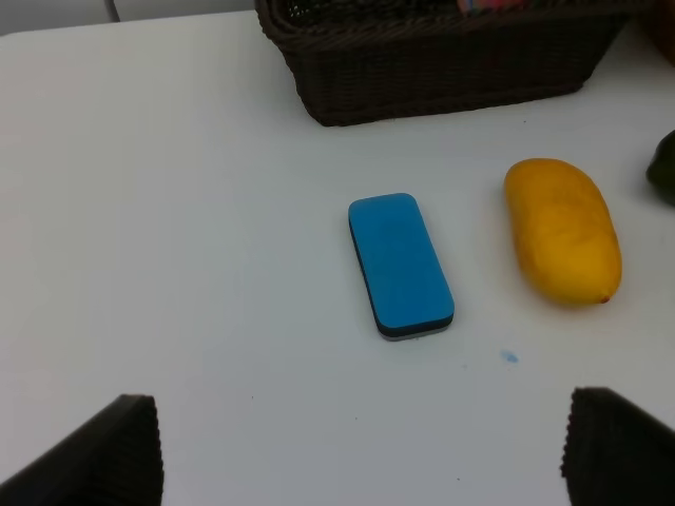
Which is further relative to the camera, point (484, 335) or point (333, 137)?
point (333, 137)

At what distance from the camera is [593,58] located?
19.58 inches

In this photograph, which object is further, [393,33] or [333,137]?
[333,137]

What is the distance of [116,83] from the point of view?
1.841 feet

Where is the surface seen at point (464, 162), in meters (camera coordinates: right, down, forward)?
(0.097, -0.066, 0.489)

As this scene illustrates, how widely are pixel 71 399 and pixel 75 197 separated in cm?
16.5

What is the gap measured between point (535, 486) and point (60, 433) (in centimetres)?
26.8

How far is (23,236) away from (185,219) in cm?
11.5

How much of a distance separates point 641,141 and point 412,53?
0.620 feet

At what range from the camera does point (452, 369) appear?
0.388 meters

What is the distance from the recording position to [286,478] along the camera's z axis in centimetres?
35.4

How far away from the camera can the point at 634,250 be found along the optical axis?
43.5 centimetres

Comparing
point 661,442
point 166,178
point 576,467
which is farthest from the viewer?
point 166,178

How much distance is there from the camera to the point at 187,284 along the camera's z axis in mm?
434

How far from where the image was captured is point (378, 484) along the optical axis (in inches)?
13.78

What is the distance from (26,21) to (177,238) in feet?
1.157

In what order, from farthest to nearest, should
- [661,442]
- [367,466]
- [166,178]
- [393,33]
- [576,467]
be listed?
[166,178], [393,33], [367,466], [576,467], [661,442]

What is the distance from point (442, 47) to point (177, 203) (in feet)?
0.735

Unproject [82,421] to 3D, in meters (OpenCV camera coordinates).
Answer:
(-0.149, 0.100, 0.380)

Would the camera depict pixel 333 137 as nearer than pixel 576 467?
No

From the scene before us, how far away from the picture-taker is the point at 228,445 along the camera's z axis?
0.367 meters

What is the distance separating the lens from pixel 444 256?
43.8 centimetres

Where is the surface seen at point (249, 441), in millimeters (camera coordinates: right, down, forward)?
(-50, 109, 368)
